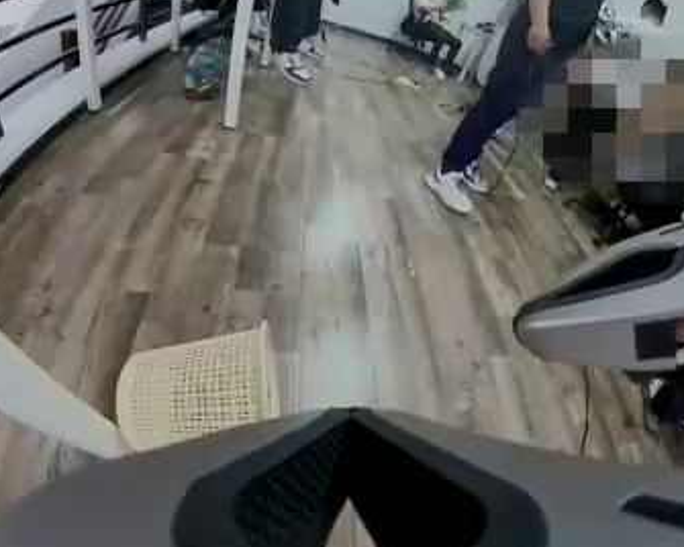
> closer one? the spot at pixel [470, 68] / the point at [199, 384]
The point at [199, 384] is closest.
> is the spot at pixel [252, 188] nearer to camera compared to the spot at pixel [462, 56]
Yes.
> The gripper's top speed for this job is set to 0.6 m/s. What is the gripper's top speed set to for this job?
The gripper's top speed is set to 0.6 m/s.
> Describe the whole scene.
The view looks down at a room with a wood-look plank floor, with parts of a grey and black gripper in the foreground. A cream basket with small holes lies on its side on the floor. Farther back, a few people are standing or sitting, and there are white posts and some cables around the room.
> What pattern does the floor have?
The floor has a wood-grain plank pattern in mixed brown and grey tones.
> Could you estimate how far the spot at pixel [141, 135] is from the camera (m)?
1.10 metres, roughly.
> If I'm looking through this camera, how far away is the spot at pixel [382, 35] (m)?
The depth is 3.89 metres.
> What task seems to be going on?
Possibly picking up a tipped-over basket
